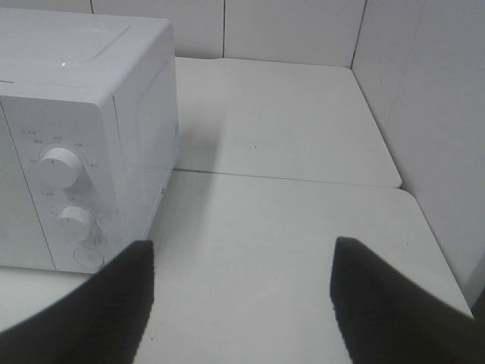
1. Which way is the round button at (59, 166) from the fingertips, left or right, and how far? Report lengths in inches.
6.4 inches to the left
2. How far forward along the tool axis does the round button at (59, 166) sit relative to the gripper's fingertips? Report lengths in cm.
23.2 centimeters
